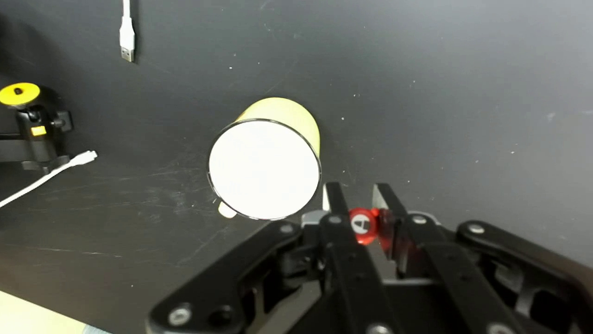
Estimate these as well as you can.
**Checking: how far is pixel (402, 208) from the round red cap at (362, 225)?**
0.9 in

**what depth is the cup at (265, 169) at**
11.2 in

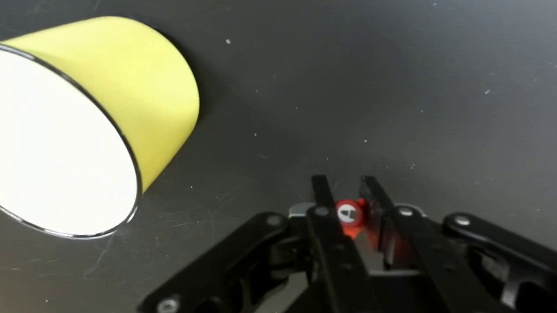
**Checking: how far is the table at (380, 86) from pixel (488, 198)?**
4.4 in

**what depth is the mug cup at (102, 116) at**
5.1 in

